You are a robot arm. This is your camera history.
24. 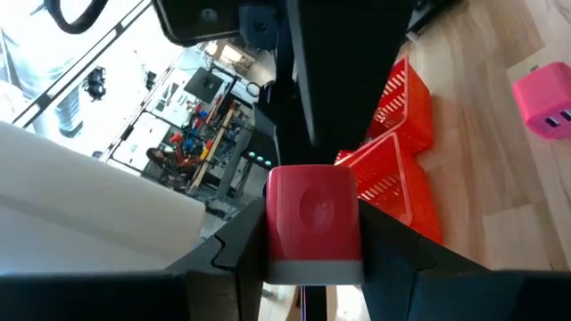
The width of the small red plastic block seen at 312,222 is 3 centimetres.
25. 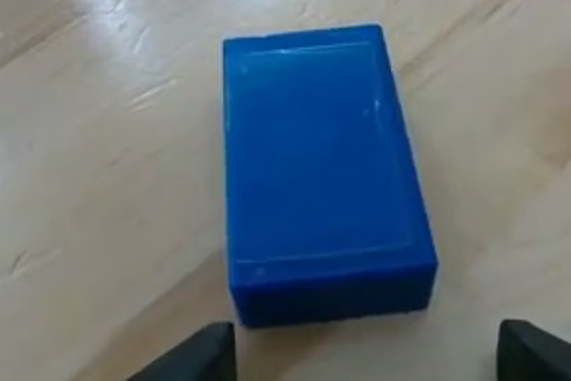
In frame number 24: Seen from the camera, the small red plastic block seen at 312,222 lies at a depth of 9 centimetres.
